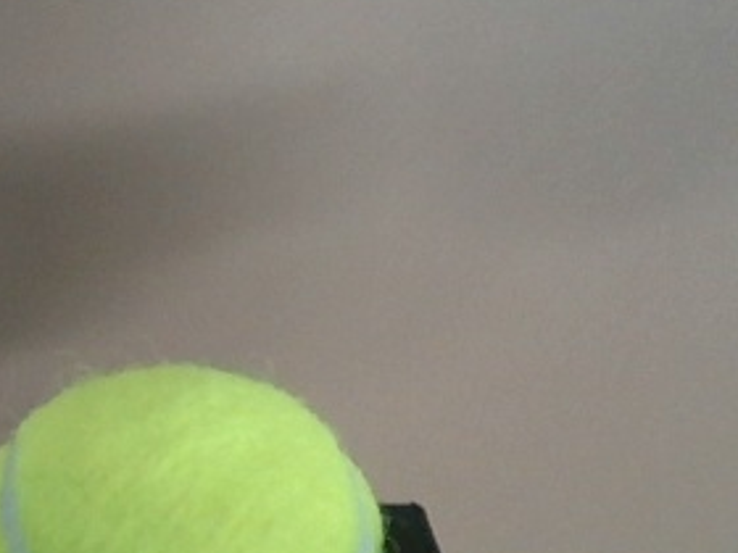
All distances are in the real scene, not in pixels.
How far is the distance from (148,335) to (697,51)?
16.6 cm

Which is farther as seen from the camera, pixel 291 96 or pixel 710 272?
pixel 710 272

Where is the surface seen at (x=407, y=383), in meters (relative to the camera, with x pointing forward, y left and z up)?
(0.314, -0.011, -0.031)

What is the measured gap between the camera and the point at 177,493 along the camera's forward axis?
0.447 feet

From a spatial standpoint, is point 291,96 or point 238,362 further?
point 238,362

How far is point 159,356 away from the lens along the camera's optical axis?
0.965ft

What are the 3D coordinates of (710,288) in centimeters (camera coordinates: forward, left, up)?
(31.4, -9.9, -0.3)

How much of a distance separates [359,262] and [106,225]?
0.231ft

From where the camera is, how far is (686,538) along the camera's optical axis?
37.4 cm

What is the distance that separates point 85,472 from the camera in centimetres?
13.7

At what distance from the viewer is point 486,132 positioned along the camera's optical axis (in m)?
0.27

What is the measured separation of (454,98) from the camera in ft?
0.87

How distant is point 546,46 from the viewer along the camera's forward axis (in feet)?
0.85

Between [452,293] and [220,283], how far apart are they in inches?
2.62

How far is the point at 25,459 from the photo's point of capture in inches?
5.55

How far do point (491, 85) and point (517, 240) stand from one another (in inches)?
1.93

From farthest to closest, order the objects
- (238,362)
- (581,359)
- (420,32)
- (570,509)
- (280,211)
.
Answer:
(570,509) > (581,359) > (238,362) > (280,211) > (420,32)

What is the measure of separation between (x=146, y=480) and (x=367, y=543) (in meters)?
0.03

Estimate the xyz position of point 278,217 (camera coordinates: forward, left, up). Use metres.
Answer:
(0.274, 0.025, 0.016)

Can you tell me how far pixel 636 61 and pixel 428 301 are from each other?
0.09 metres

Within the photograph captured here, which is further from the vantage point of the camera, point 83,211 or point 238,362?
point 238,362

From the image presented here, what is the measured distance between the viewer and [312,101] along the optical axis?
0.843 ft

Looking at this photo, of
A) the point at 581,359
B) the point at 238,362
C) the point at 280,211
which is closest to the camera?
the point at 280,211
